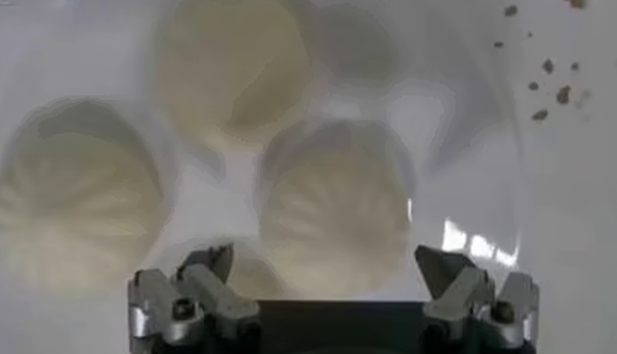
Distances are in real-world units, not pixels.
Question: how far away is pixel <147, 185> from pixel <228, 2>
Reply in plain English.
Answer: distance from pixel <228, 2> to pixel <147, 185> is roughly 10 centimetres

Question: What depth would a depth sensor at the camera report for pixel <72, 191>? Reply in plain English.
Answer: Pixel <72, 191> appears at a camera distance of 22 centimetres.

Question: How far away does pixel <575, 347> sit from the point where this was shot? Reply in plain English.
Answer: Measured from the camera, pixel <575, 347> is 32 centimetres away.

